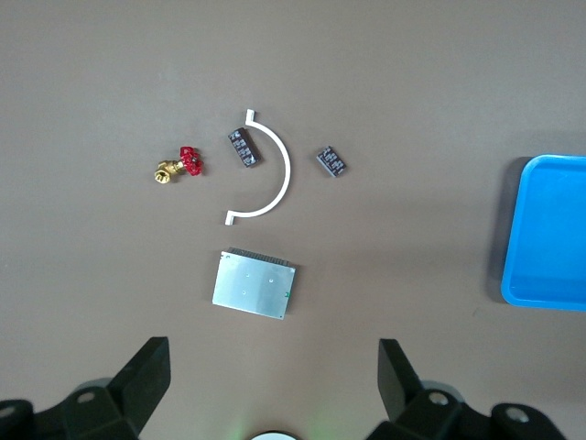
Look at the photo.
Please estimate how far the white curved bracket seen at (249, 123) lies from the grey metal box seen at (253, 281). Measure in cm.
~27 cm
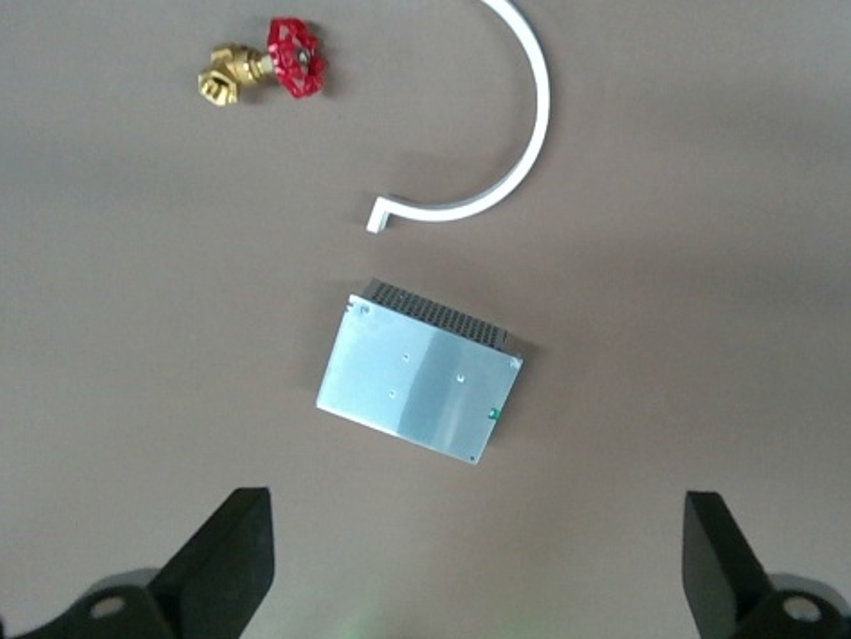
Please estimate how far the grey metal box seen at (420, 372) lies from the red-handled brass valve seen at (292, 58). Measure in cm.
~23 cm
